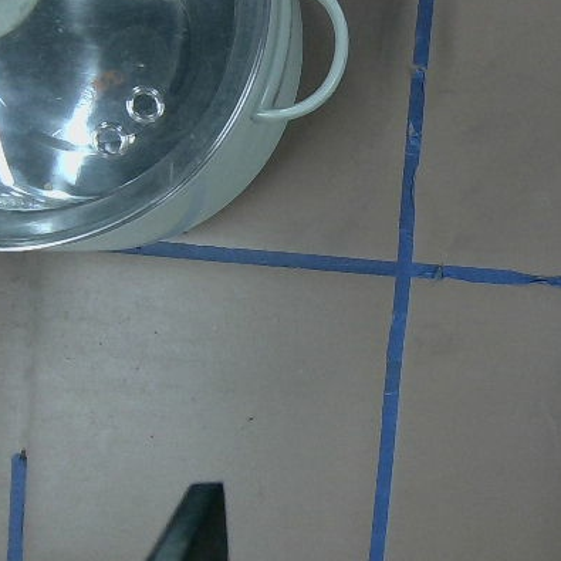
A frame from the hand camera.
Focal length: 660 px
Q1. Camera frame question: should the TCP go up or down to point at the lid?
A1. Up.

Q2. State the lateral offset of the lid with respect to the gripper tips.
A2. 158 mm to the left.

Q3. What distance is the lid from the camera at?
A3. 337 mm.

